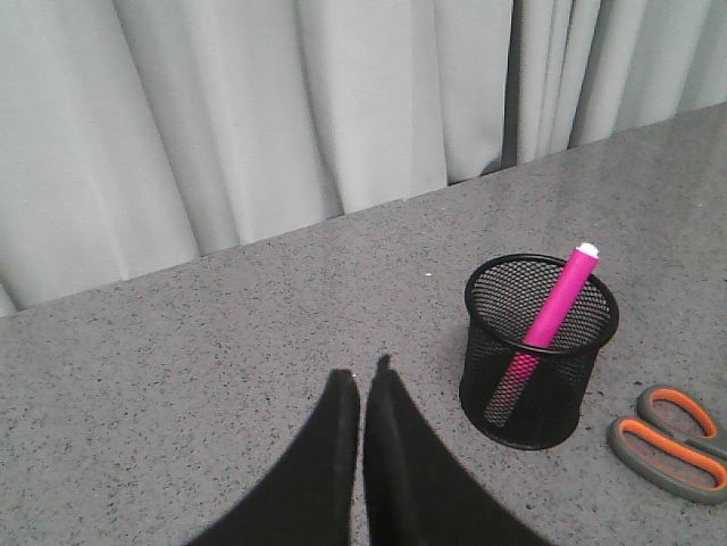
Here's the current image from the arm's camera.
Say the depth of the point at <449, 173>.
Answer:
678 mm.
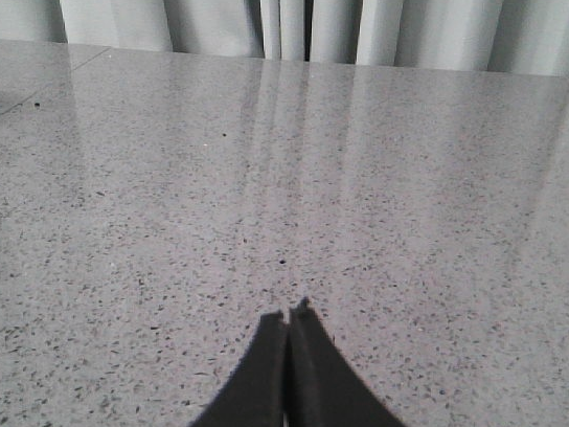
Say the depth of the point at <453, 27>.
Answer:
621 mm.
